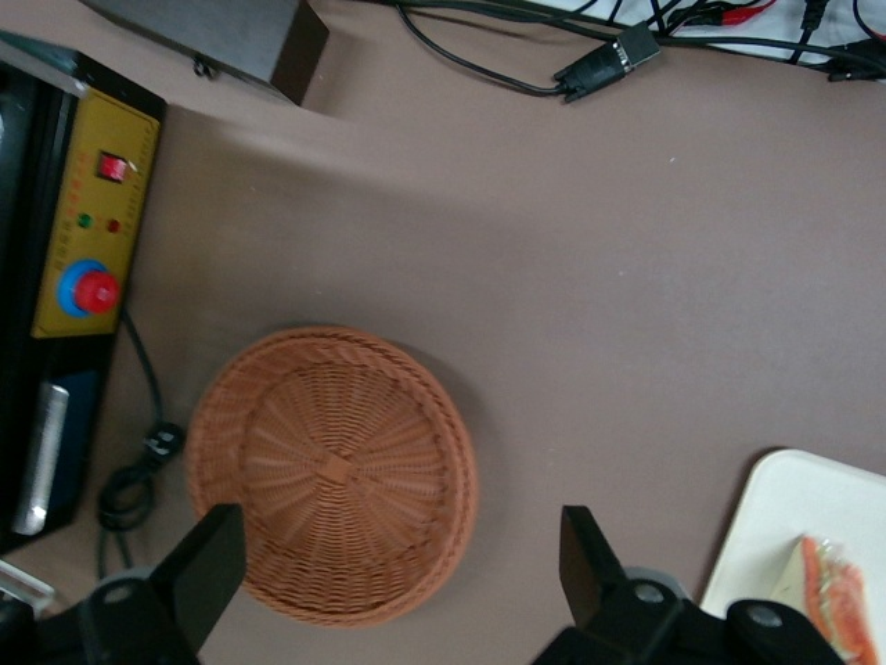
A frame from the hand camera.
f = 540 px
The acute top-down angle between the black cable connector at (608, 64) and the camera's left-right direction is 28°.
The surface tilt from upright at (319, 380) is 87°.
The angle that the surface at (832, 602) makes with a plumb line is 20°.
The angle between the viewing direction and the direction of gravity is 10°.
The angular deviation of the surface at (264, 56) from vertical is 84°.
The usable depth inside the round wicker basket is 4 cm.
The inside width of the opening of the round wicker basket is 27 cm.
